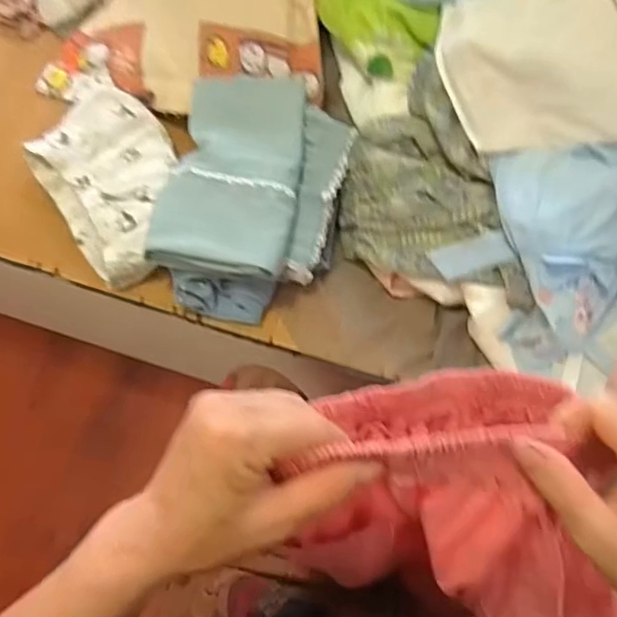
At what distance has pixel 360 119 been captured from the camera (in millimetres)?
755

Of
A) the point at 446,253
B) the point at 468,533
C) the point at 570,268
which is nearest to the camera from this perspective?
the point at 468,533

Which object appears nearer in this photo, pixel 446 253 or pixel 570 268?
pixel 570 268

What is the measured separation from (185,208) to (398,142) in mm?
259

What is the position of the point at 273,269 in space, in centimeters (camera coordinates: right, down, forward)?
(-3.6, -4.0, 69.1)

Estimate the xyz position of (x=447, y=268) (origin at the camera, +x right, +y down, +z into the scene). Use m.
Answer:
(0.169, -0.045, 0.683)

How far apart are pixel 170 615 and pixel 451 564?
264mm

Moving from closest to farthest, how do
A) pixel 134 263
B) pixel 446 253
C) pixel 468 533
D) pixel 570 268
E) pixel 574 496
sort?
1. pixel 574 496
2. pixel 468 533
3. pixel 570 268
4. pixel 446 253
5. pixel 134 263

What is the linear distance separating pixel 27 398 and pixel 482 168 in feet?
3.176

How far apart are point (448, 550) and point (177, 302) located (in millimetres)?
522

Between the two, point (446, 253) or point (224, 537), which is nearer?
point (224, 537)

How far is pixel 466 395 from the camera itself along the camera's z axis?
33.7 centimetres

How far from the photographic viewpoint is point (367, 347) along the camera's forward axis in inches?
28.37

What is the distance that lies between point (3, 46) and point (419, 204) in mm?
654

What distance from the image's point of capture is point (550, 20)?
62.0 cm

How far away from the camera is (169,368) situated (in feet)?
3.806

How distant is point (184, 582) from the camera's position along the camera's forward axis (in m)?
0.505

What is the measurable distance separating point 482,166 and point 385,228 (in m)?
0.134

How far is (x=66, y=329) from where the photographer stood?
3.837ft

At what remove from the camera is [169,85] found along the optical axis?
2.776 ft

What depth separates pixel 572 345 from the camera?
64.2 centimetres

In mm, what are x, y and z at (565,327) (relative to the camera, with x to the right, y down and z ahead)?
(299, 23, 633)

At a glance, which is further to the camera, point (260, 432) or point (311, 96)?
point (311, 96)
